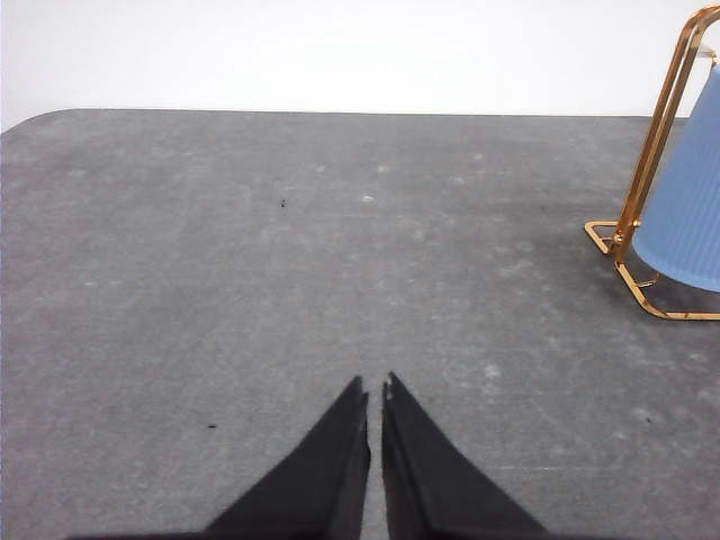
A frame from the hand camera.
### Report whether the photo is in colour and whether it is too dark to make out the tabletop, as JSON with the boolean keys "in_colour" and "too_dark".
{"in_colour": true, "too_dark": false}

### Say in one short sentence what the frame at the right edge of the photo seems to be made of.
The frame seems to be made of shiny, copper-coloured metal.

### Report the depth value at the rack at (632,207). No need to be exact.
It's 365 mm away.

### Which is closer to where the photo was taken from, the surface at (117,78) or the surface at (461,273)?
The surface at (461,273), I think.

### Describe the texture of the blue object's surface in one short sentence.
The blue object has fine ridges running along it.

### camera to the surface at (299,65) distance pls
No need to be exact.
I'd estimate 657 mm.

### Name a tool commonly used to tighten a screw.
A screwdriver

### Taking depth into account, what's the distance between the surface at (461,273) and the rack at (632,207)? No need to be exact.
Estimated: 129 mm.

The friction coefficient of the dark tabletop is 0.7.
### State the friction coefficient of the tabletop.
0.7

